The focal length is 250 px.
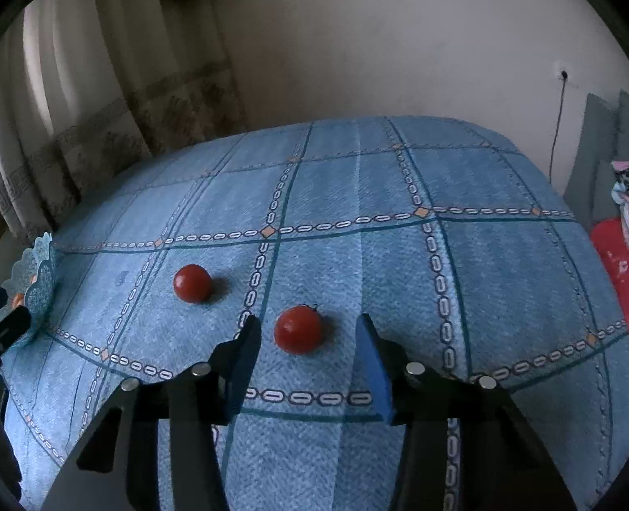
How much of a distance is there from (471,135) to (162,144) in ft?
2.509

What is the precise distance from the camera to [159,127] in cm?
57.0

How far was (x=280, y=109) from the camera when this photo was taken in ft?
3.129

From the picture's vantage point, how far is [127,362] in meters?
0.142

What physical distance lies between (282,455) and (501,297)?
15.6 centimetres

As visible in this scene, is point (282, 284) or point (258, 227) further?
point (258, 227)

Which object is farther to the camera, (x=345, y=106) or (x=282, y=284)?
(x=345, y=106)

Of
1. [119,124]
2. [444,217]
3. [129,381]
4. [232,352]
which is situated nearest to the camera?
[129,381]

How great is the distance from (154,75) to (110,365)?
2.501 feet

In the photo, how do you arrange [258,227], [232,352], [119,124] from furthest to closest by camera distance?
[119,124], [258,227], [232,352]

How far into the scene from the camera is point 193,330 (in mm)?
157

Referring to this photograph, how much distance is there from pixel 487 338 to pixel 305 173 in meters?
0.230

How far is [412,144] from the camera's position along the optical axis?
0.270 meters

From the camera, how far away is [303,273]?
0.175 m

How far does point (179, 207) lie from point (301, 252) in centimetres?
17.9

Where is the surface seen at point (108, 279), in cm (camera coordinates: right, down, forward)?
(-22.4, 2.5, 20.6)

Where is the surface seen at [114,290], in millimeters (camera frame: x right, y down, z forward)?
(-204, 35, 195)

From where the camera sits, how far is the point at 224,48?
74.6 cm

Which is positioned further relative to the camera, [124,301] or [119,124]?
[119,124]

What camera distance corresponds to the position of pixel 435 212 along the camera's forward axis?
183 millimetres

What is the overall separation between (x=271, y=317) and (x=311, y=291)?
3.1 cm

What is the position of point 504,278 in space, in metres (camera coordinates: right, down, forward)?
(0.129, 0.015, 0.134)

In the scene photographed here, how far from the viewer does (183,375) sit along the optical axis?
0.068m
